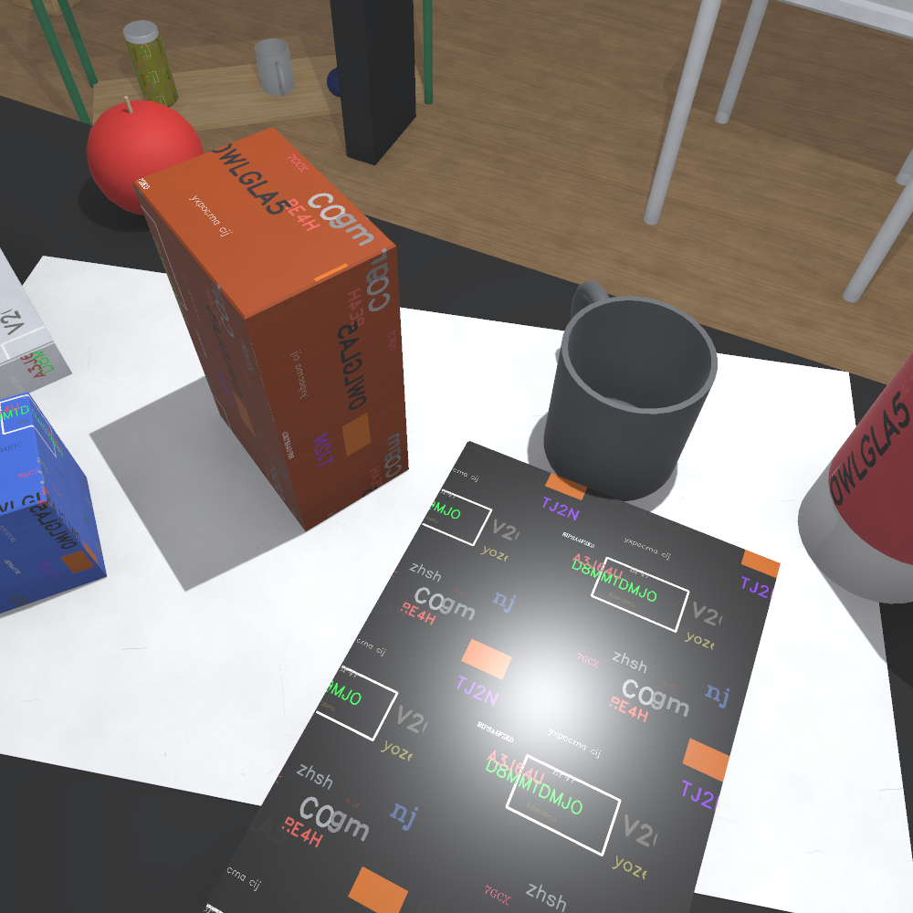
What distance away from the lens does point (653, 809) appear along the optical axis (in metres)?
0.320

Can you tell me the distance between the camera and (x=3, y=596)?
37.0 centimetres

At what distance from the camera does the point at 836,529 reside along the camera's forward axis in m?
0.379

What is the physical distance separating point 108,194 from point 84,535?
0.254 meters

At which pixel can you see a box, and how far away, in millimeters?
(288, 317), 291 millimeters

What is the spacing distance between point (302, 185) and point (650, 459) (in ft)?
0.675

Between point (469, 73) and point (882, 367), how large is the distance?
1076mm

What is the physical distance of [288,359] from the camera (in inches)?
12.07

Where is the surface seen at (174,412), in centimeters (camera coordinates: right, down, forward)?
(-16.0, -2.5, 44.9)

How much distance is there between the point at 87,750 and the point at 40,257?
0.332 meters

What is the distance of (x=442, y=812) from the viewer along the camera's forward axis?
0.318 metres

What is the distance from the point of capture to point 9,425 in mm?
351

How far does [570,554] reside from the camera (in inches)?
15.11

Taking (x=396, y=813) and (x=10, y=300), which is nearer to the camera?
(x=396, y=813)

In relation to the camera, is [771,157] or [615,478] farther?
[771,157]

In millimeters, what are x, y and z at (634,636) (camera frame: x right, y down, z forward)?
(82, 82, 361)

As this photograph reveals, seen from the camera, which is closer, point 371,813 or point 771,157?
point 371,813

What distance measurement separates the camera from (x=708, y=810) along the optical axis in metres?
0.320
